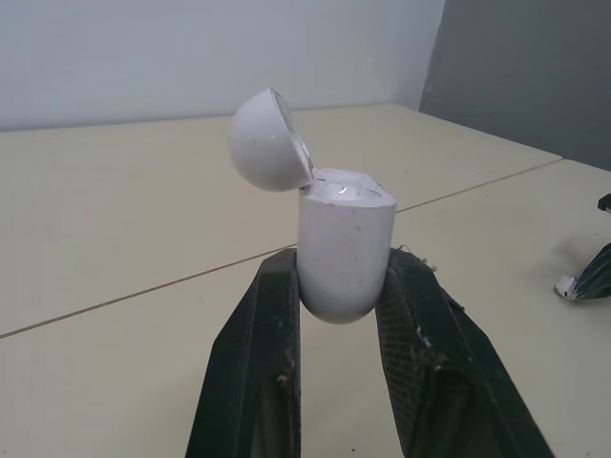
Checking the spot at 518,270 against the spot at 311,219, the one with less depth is the spot at 311,219.
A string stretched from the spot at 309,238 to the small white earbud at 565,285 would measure 0.280 m.
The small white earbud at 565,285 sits 0.277 m from the camera.
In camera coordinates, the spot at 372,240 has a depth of 0.076 m.
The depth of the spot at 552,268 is 0.302 m.
